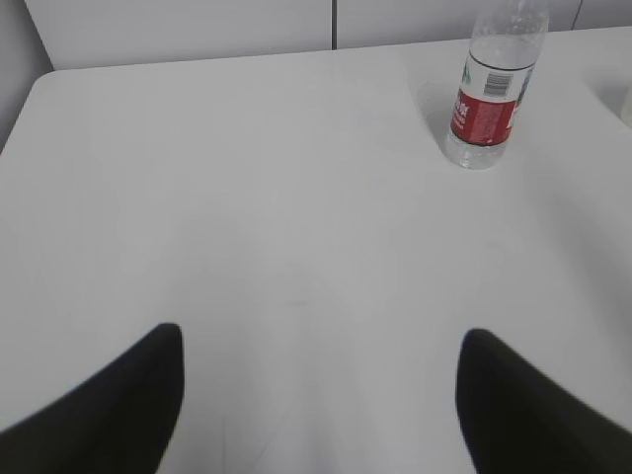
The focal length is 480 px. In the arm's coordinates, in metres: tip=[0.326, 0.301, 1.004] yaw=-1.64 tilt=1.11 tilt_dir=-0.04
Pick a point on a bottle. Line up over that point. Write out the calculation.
Bottle: at (512, 27)
Where the gripper would land: below the picture
Error right in the picture: about 0.156 m
Error up in the picture: about 0.343 m
Picture right, in the arm's axes = (cos(yaw), sin(yaw)) = (cos(-1.64), sin(-1.64)) = (-0.069, -0.998)
Picture up, in the arm's axes = (-sin(yaw), cos(yaw)) = (0.998, -0.069)
Move = error right * picture right + error up * picture up = 0.156 * (-0.069, -0.998) + 0.343 * (0.998, -0.069) = (0.332, -0.179) m
Goal = tip + move = (0.326, 0.301) + (0.332, -0.179) = (0.658, 0.122) m
Length of the move = sqrt(0.332^2 + (-0.179)^2) = 0.377 m
Lined up already (within 0.02 m)? 0.377 >= 0.02, so no
